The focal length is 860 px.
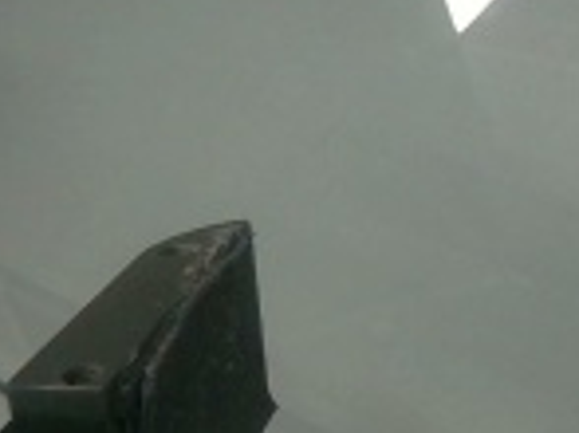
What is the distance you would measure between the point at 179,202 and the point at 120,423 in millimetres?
101

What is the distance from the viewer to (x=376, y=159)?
152 mm

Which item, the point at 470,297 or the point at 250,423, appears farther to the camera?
the point at 470,297

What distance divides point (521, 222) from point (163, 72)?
0.278 ft

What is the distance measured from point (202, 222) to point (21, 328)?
38 mm

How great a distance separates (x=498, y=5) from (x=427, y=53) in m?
0.015

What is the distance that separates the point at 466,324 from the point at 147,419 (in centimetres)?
7.1

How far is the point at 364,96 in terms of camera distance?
0.159m

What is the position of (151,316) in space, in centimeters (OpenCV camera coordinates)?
(-1.1, 0.9, 7.7)

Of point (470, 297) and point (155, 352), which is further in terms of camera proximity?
point (470, 297)

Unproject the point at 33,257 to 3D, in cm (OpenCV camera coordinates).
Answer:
(-4.7, 0.8, 17.7)

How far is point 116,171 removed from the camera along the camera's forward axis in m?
0.178

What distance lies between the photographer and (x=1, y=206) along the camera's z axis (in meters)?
0.187

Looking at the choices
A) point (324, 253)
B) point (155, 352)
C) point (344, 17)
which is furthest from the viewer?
point (344, 17)

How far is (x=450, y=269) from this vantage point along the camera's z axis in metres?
0.136

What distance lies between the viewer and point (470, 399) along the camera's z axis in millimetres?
125

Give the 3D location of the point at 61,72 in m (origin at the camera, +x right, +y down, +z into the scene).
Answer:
(-0.046, -0.029, 0.198)

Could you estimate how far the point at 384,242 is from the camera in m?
0.144

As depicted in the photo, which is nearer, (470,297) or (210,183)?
(470,297)

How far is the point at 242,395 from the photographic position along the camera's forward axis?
0.290ft

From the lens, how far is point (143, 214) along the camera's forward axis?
169 mm

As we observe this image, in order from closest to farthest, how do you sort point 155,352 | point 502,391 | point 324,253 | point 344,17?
point 155,352, point 502,391, point 324,253, point 344,17

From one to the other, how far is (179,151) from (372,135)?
40 millimetres
